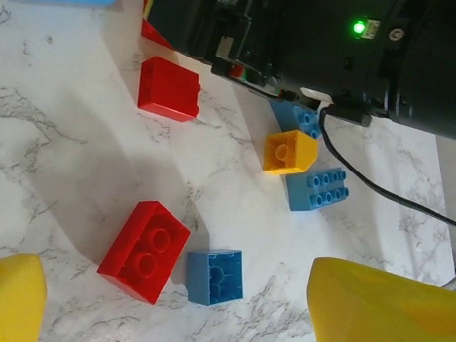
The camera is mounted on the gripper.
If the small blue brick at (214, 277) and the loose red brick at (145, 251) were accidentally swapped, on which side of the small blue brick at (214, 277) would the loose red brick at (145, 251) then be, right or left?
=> right
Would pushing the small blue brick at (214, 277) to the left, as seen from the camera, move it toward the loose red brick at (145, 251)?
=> yes
